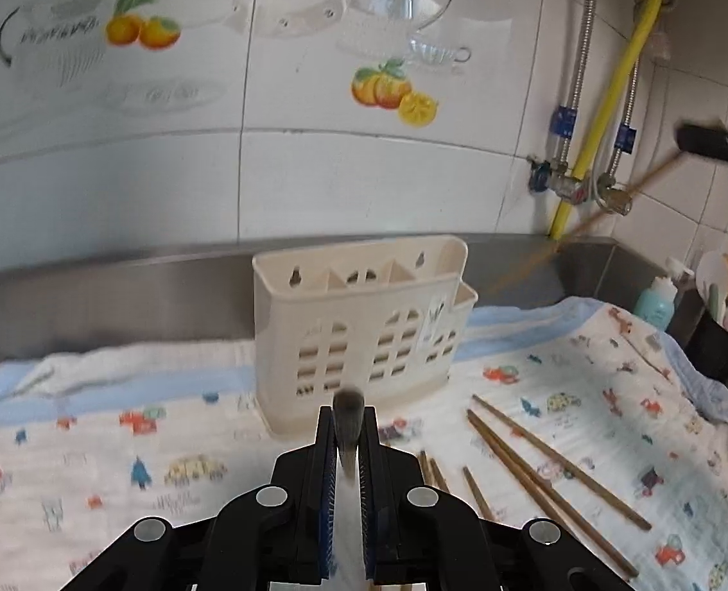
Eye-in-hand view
The distance separating the printed cloth at pixel [43, 500] and the cream slotted utensil holder at pixel [363, 326] is roughly 0.292 metres.
From the lens, the yellow hose at pixel [621, 83] is about 0.389 metres away.
Of the pair the spot at [150, 314] and the printed cloth at pixel [43, 500], the one farther out is the spot at [150, 314].
From the viewpoint of this photo, the teal bottle at pixel [655, 299] is 0.505 metres away.
From the teal bottle at pixel [655, 299] to the spot at [465, 548] it is 0.634 metres.
The spot at [74, 285] lies at a distance from the yellow hose at pixel [621, 83] of about 0.671 metres.
In this image, the depth of the cream slotted utensil holder at pixel [363, 326] is roughly 0.281 metres.
Between the spot at [465, 548] and the spot at [248, 259], the one lying at greater depth is the spot at [248, 259].
